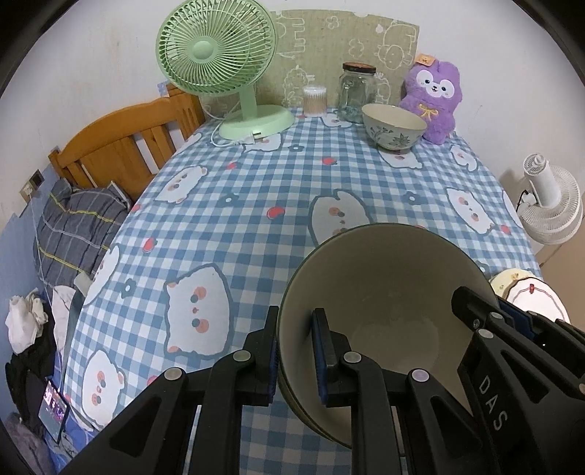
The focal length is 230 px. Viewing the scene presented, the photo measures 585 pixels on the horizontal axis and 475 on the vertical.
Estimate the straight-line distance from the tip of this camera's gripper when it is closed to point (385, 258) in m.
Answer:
0.07

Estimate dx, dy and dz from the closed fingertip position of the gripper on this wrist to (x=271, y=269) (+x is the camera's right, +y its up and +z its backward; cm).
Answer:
(-2.4, 2.0, -10.4)

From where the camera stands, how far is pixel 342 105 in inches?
15.85

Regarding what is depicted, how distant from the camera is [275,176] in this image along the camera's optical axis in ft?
1.06

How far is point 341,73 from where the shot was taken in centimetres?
39.7

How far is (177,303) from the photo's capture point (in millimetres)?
216

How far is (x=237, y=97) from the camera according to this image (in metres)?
0.47

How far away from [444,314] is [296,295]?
106mm

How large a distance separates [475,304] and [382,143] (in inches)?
12.86

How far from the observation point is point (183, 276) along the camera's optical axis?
234 mm

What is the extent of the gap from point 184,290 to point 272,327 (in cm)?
17.0

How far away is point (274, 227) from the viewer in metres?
0.27

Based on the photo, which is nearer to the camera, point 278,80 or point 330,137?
point 330,137

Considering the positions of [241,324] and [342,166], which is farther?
[342,166]

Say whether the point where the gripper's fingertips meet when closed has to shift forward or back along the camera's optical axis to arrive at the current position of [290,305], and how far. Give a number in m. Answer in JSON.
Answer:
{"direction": "back", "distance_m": 0.027}

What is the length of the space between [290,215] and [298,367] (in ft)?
0.68

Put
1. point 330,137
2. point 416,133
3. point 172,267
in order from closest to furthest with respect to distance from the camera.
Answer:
point 172,267
point 416,133
point 330,137

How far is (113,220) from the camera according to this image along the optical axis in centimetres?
62.7

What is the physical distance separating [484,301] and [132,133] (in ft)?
2.88

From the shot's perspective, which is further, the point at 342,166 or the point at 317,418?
the point at 342,166

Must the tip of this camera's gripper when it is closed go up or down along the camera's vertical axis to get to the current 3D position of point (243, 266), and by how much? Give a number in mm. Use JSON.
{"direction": "up", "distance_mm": 22}

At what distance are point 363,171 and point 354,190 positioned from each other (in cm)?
5.5

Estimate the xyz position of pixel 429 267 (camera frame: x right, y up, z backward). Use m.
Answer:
(0.087, -0.008, -0.127)

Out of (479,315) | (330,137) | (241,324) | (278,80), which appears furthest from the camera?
(278,80)

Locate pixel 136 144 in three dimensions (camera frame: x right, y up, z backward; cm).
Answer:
(-56.2, 39.2, -57.5)

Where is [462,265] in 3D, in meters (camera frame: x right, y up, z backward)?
(0.105, -0.006, -0.112)

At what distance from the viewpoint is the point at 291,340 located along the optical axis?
0.10m
